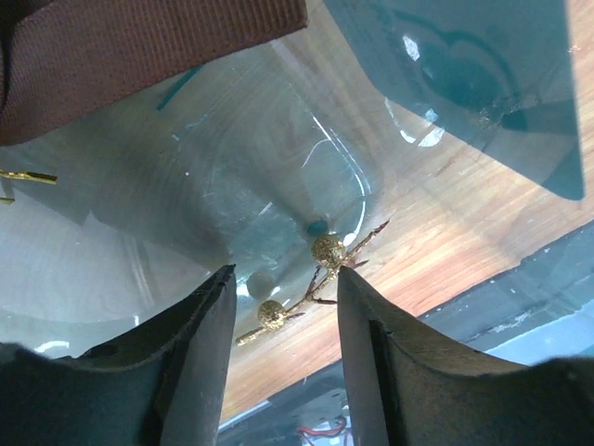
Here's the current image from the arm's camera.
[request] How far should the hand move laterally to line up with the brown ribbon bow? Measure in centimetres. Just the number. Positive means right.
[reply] -4.9
